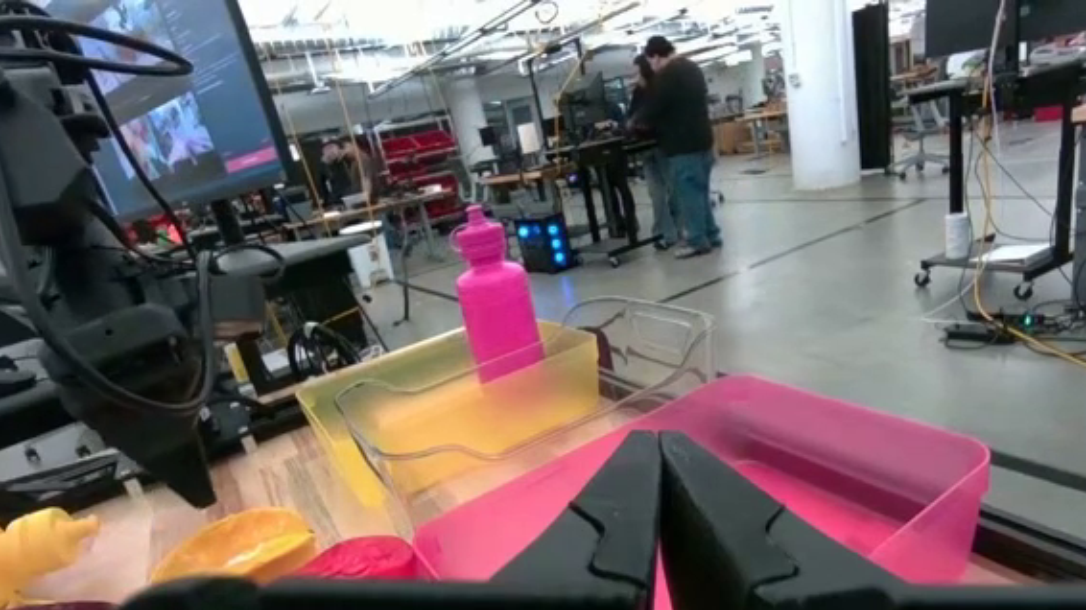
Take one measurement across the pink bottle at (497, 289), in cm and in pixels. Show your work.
Physical span ~ 7.0 cm
Endpoints: (458, 298), (528, 283)
Span in the image = sqrt((528 - 458)**2 + (298 - 283)**2) = 72 px
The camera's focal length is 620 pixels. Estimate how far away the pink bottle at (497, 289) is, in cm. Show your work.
Distance from the camera = focal length * physical span / span in the image = 620 * 7.0 / 72 = 60.3 cm
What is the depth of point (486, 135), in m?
5.797
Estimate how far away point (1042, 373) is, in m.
2.256
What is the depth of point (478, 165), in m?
5.807
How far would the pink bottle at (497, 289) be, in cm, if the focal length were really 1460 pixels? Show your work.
Distance from the camera = focal length * physical span / span in the image = 1460 * 7.0 / 72 = 141.9 cm
